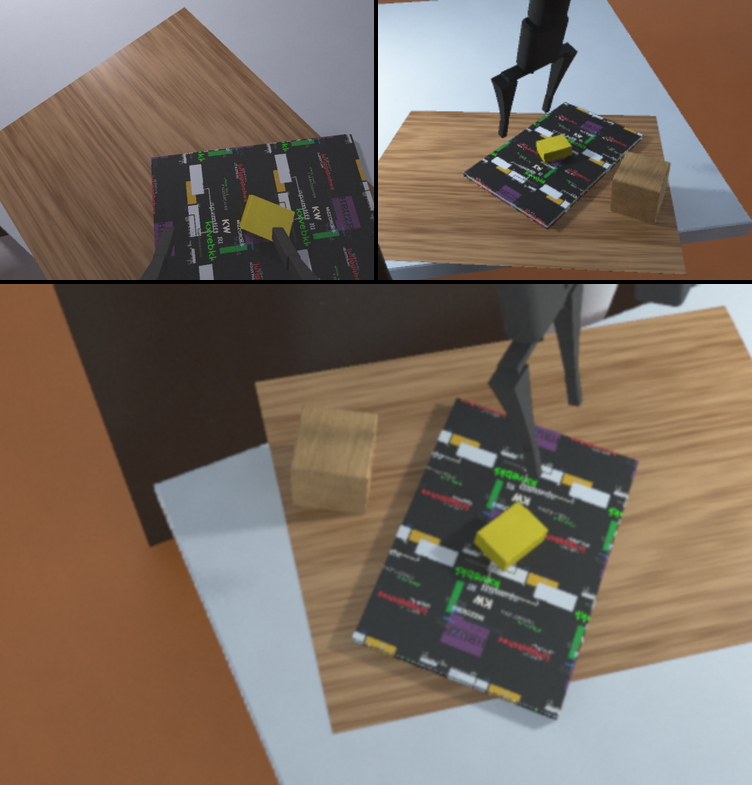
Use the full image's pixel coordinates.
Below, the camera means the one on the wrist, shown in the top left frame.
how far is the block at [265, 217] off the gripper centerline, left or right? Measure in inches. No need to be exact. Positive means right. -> 2
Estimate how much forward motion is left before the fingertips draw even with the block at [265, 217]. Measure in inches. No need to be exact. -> 3
